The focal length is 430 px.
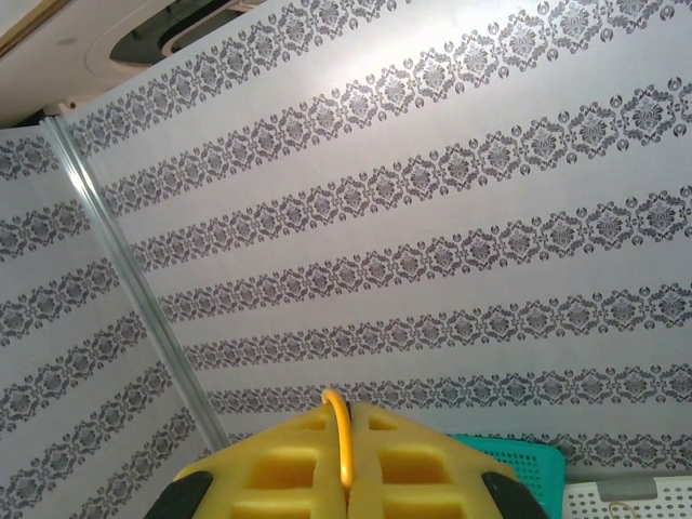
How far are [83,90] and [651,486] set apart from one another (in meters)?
1.19

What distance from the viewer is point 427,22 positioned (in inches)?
22.46

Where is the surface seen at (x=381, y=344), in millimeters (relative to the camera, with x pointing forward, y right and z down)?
(812, 66, 153)

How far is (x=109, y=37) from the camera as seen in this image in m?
0.65

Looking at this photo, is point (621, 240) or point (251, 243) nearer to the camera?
point (621, 240)

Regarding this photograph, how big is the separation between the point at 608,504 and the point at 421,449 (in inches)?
30.82

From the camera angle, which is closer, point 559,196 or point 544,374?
point 559,196

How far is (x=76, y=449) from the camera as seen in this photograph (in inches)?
31.88

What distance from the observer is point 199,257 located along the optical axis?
2.919ft

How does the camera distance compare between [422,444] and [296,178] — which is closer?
[422,444]

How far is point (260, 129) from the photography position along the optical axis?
0.72 metres

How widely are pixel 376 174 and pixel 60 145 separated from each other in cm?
66.7

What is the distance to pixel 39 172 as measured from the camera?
83.2 centimetres

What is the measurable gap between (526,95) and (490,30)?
9.6 centimetres

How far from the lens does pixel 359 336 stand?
82.3cm

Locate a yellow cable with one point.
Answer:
(343, 433)

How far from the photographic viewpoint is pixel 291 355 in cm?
90.6

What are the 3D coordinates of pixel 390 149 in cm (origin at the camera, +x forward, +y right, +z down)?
(65.8, 6.9, -17.7)
